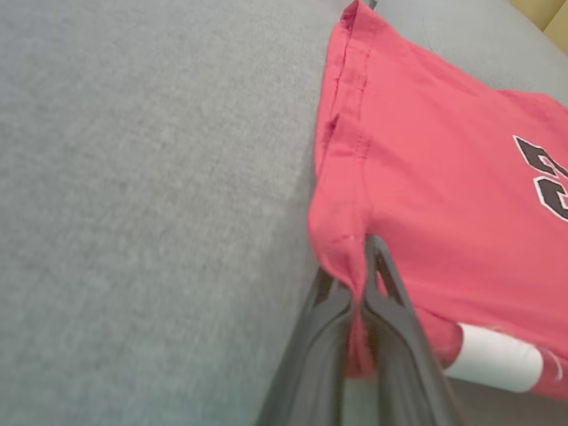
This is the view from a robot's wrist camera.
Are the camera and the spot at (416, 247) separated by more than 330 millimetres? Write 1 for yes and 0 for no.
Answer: 0
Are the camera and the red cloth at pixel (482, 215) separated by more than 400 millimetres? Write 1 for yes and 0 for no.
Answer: 0
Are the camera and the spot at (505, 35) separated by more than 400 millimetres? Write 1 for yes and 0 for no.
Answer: 1
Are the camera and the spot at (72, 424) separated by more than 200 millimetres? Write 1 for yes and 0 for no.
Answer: 0
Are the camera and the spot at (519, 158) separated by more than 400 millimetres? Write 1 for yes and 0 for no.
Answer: 0
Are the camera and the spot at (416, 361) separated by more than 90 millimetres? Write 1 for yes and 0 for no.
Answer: 0
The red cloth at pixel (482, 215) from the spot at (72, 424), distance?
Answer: about 167 millimetres
